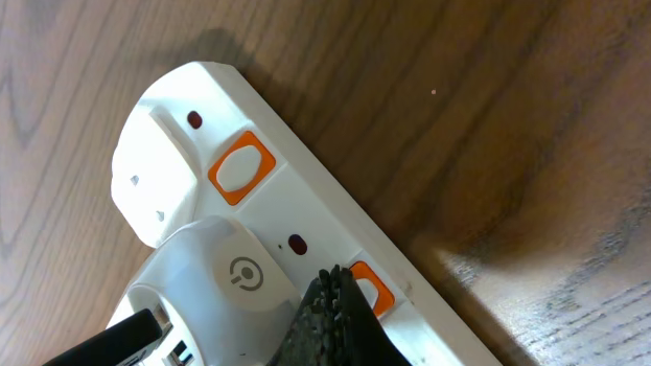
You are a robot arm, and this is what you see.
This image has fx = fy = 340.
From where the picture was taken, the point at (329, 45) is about 0.114 metres away.
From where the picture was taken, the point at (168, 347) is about 0.087 metres away.
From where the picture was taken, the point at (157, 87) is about 0.121 metres away.
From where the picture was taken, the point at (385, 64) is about 0.107 metres away.
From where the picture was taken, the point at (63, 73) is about 0.199 metres away.
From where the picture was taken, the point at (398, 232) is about 0.115 metres away.
